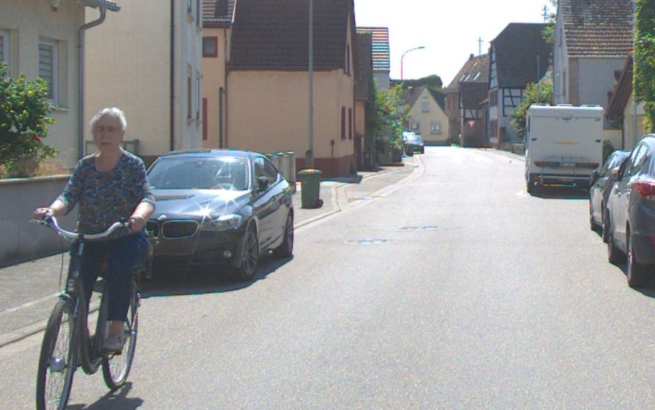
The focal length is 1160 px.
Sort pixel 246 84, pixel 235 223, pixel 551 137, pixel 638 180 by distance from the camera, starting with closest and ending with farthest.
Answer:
1. pixel 638 180
2. pixel 235 223
3. pixel 551 137
4. pixel 246 84

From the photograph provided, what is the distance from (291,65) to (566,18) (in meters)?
23.3

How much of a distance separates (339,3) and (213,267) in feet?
127

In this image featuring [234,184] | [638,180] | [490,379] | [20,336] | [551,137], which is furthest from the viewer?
[551,137]

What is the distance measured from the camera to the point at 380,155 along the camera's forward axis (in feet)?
224

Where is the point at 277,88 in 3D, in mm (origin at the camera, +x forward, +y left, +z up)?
(49561, 2099, 4677)

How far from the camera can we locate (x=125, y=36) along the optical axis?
3012 centimetres

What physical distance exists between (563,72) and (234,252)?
55.5 meters

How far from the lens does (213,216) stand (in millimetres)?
13654

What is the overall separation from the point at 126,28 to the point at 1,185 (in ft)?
50.2

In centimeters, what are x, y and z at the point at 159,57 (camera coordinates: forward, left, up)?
(3018, 423, 358)

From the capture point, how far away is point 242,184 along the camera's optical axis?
15911 millimetres

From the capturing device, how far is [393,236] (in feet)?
67.5

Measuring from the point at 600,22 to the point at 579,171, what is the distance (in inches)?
1290

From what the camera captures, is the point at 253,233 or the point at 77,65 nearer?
the point at 253,233

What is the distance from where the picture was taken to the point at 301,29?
166ft

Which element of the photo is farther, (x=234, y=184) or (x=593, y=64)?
(x=593, y=64)

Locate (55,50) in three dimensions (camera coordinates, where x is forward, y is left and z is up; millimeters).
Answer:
(24053, 5374, 2965)

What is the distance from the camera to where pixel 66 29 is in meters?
23.9

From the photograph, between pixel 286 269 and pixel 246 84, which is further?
pixel 246 84

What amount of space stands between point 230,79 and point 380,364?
41.8 metres

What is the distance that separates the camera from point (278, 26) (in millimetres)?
50629

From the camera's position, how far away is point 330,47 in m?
49.8
